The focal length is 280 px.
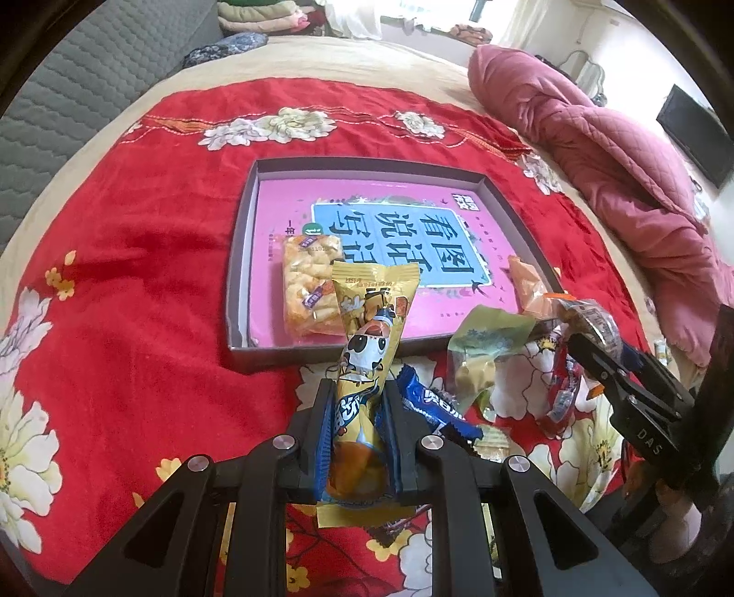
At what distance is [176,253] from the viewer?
8.30 inches

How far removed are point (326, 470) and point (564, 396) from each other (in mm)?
213

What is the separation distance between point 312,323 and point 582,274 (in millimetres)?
397

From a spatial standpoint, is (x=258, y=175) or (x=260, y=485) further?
(x=258, y=175)

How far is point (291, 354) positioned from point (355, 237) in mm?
137

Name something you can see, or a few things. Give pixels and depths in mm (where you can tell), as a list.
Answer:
- red flowered cloth [128,285]: 194 mm
- shallow box [239,275]: 198 mm
- pink quilt [619,183]
- green packet [486,340]: 193 mm
- blue packet [431,404]: 162 mm
- orange packet [527,286]: 247 mm

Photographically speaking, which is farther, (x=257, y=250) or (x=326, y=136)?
(x=326, y=136)

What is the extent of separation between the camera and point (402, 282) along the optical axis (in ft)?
0.393

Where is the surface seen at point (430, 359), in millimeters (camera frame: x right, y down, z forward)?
(52, 34, 207)

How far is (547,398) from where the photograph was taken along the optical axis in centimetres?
20.8

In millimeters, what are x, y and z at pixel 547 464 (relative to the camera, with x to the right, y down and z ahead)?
(154, 124, 172)

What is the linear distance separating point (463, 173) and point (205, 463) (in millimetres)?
391

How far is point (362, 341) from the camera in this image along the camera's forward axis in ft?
0.345

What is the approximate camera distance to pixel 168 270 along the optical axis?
8.09 inches

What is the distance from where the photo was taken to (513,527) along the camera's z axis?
0.047 m

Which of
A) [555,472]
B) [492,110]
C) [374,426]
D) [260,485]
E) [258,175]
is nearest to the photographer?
[260,485]

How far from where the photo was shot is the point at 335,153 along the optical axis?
1.080 feet

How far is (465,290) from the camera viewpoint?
24.9 cm
